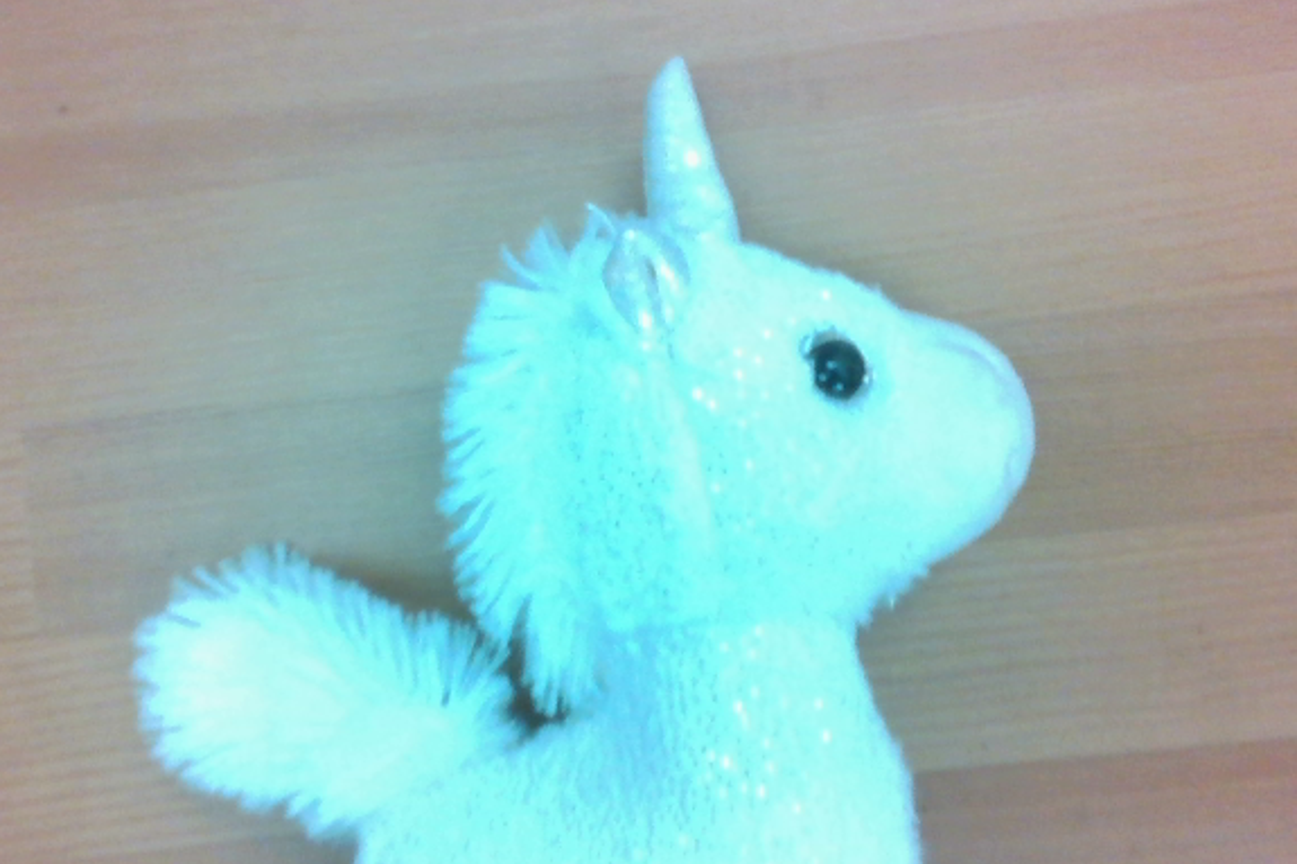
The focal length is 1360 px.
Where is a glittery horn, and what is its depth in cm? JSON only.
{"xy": [689, 195], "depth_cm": 25.7}
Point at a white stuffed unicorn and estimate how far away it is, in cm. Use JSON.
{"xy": [718, 450], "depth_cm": 22.3}
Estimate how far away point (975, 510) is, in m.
0.236
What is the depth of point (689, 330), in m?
0.225
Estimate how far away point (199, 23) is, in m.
0.278
